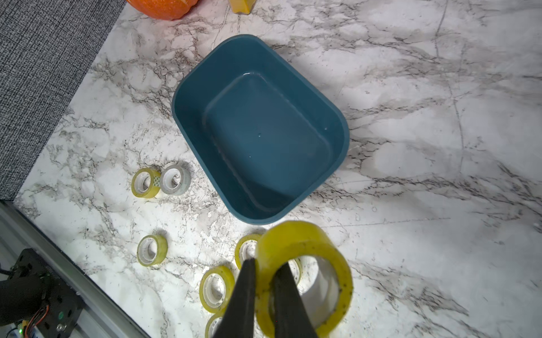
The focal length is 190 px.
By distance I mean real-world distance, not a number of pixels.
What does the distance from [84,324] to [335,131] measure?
1.562ft

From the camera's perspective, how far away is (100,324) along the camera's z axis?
11.74 inches

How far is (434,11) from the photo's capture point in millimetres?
284

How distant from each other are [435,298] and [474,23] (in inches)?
13.47

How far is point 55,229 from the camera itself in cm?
38.0

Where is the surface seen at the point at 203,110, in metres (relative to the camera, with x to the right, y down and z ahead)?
(-0.109, -0.092, 0.339)

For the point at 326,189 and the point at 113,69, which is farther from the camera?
the point at 113,69

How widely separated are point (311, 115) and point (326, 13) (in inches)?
7.81

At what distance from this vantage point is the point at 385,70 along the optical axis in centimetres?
28.1

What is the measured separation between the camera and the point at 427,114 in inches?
9.82

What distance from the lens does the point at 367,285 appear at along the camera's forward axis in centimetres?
22.0

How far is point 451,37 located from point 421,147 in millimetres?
163

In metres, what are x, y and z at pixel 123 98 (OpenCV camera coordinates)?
(-0.318, -0.140, 0.427)

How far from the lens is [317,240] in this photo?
0.083 meters

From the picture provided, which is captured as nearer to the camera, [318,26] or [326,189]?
[326,189]

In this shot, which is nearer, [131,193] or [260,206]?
[260,206]

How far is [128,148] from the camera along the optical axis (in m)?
0.382
